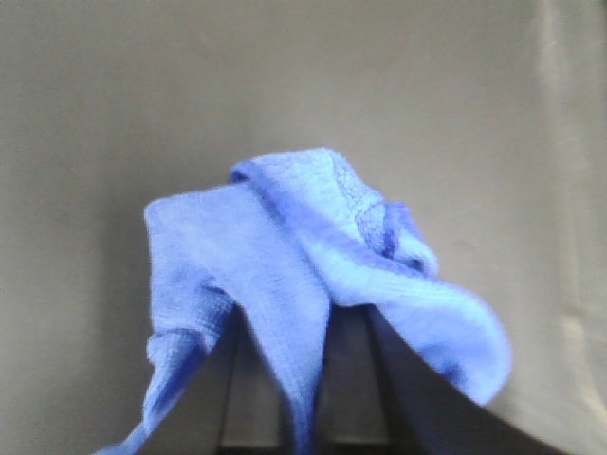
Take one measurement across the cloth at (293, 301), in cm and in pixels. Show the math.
Physical span ≈ 8.7 cm
Endpoints: (151, 301), (483, 301)
Span in pixels = 483 − 151 = 332 px
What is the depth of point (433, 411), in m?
0.07
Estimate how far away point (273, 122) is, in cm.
16.0
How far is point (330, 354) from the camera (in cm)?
9.0
